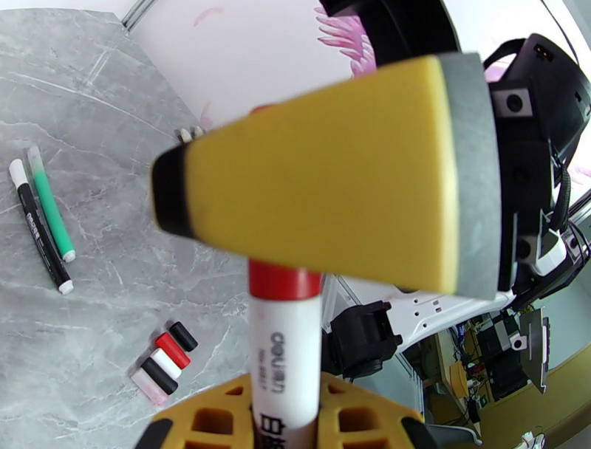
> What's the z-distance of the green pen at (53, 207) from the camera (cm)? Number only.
22.7
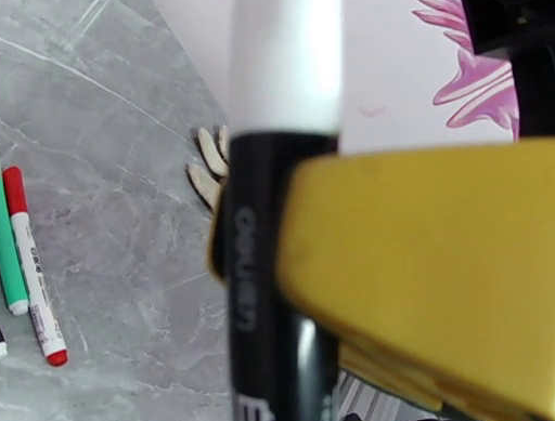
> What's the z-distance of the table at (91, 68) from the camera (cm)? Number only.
43.4
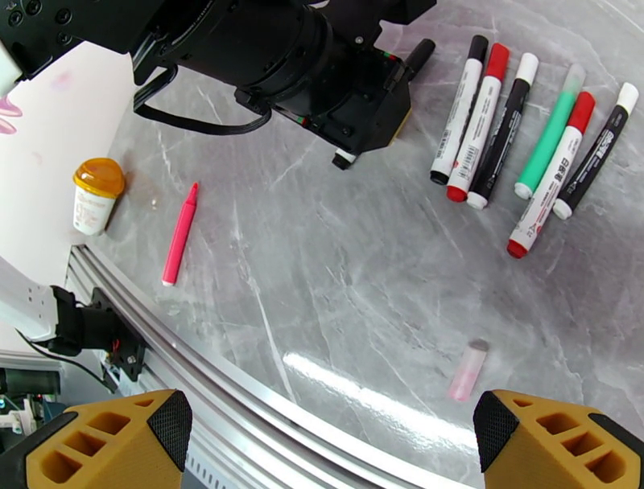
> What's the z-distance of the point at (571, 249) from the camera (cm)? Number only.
18.9
